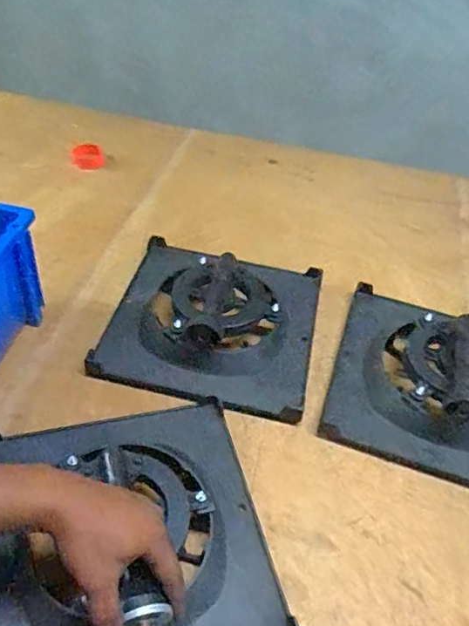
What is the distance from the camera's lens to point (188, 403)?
679 mm

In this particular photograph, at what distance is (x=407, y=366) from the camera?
0.731 metres

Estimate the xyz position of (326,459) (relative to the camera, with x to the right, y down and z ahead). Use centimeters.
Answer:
(11.0, 18.0, 65.8)

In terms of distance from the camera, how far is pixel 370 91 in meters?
1.087

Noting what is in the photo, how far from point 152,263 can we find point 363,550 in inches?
19.64

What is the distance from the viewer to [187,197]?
97.2 cm

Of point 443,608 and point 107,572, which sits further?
point 443,608

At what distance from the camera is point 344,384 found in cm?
72.5

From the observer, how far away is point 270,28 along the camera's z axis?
107.1 cm

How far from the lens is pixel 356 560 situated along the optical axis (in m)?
0.578

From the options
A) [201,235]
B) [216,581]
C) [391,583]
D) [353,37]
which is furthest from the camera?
[353,37]

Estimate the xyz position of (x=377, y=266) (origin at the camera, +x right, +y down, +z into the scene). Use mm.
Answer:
(233, -75, 910)

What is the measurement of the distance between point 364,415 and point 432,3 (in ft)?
2.476

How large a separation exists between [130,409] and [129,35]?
0.838 m

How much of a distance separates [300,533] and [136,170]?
28.79 inches

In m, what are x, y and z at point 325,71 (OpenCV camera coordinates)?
(0.176, -0.475, 1.095)

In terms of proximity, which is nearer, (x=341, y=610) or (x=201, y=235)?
(x=341, y=610)

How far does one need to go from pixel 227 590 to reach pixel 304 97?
95.6 centimetres

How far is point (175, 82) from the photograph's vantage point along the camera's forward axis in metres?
1.172

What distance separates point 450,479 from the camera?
25.78 inches

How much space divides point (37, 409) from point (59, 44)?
2.758ft

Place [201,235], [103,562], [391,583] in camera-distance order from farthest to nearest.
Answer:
[201,235]
[391,583]
[103,562]
